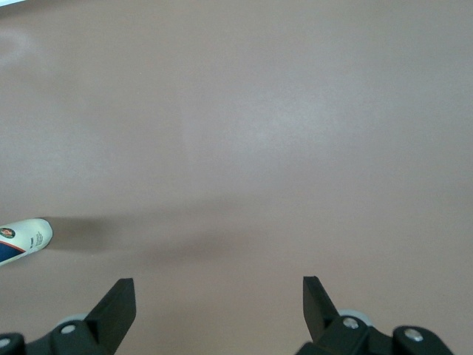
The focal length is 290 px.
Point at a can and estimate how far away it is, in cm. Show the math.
Pixel: (23, 240)
Edges: (16, 222), (28, 254)
Span in the image = sqrt((28 - 16)**2 + (254 - 222)**2) = 34 px
True span ~ 6.8 cm
Depth = focal length * true span / span in the image = 290 * 6.8 / 34 = 58.0 cm
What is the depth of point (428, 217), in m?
0.627
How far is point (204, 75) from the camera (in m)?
0.609
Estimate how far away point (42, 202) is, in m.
0.636
